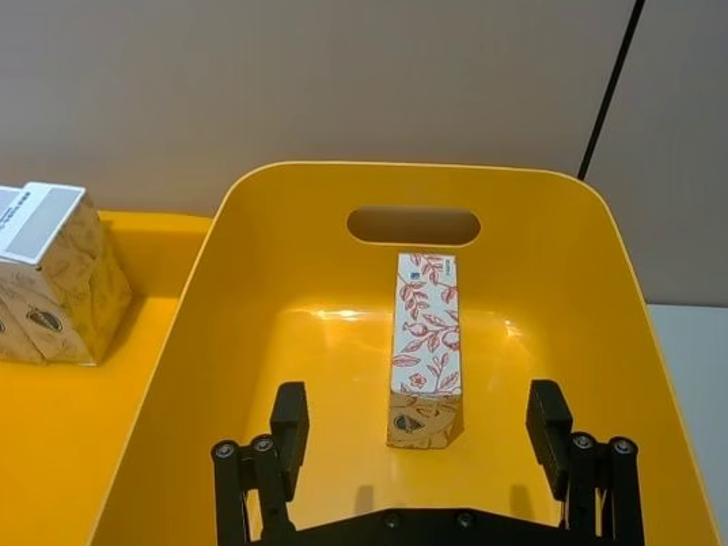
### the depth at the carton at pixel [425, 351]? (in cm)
27.8

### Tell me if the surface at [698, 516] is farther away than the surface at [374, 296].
No.

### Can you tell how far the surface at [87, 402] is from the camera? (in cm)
33.4

